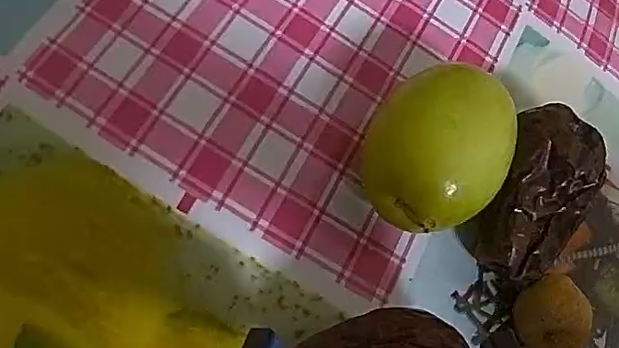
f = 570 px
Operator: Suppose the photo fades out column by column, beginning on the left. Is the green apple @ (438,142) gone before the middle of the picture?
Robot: no
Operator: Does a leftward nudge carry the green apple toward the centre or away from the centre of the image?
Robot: toward the centre
